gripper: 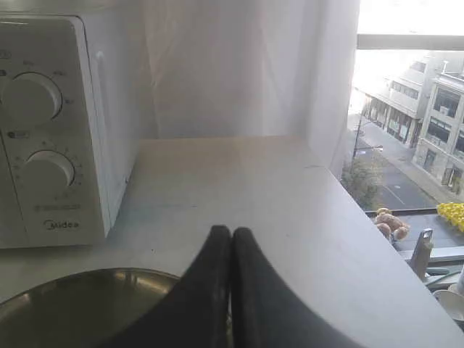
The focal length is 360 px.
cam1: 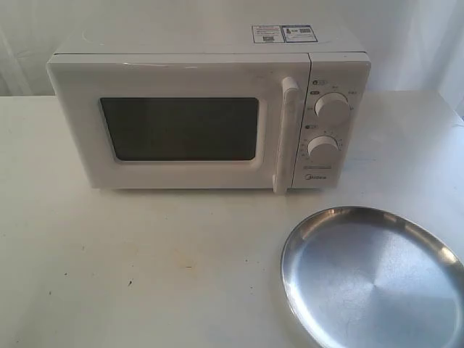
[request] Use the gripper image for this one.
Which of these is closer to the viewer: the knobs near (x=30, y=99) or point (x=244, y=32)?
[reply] The knobs near (x=30, y=99).
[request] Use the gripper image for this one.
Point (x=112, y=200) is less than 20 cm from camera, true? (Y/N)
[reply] N.
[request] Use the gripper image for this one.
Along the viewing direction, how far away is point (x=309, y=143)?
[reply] About 86.6 cm.
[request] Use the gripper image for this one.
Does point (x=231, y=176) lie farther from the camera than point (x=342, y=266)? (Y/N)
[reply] Y.
